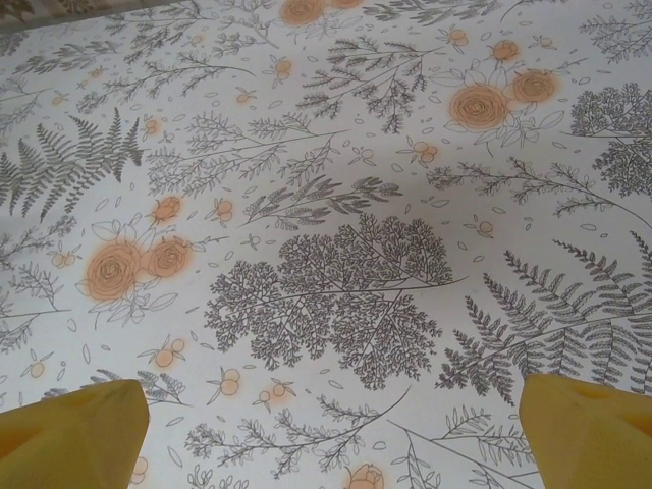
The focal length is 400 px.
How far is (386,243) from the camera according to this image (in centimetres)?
25.3

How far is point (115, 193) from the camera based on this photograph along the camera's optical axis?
0.994 feet

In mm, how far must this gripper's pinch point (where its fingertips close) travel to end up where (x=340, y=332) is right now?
144

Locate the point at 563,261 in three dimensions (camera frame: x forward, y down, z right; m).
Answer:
(0.231, 0.010, 0.138)

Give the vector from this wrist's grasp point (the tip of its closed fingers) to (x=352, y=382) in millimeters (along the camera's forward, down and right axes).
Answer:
(132, 43, 12)

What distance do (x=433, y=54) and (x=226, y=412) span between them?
0.952ft

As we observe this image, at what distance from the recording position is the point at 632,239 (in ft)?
0.752

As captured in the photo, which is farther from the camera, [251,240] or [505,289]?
[251,240]

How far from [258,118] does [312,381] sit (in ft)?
0.650

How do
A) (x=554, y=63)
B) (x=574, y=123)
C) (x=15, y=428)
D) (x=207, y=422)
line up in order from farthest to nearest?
(x=554, y=63), (x=574, y=123), (x=207, y=422), (x=15, y=428)

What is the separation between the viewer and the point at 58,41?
38.4cm

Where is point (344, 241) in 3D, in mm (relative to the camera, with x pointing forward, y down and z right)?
(258, -1, 10)

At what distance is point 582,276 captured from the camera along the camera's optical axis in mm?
226

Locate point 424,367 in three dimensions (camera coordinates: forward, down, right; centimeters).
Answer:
(22.2, 6.9, 5.3)

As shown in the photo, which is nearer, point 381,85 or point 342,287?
point 342,287

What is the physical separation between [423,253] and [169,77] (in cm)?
26.3

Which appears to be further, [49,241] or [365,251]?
[49,241]

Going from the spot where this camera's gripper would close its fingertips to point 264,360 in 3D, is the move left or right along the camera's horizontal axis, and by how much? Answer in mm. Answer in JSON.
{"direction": "left", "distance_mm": 40}

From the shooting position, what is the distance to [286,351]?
237mm

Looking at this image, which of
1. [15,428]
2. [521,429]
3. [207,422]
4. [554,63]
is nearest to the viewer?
[15,428]

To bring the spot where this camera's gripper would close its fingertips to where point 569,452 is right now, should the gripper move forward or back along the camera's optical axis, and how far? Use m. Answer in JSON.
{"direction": "back", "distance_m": 0.017}

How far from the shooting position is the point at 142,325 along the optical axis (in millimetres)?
258

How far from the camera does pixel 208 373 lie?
0.786ft

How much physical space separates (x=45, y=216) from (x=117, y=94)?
0.397 feet

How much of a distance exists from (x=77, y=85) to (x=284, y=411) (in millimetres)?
339

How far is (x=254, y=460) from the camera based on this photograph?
0.714ft

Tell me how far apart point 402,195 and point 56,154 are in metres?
0.287
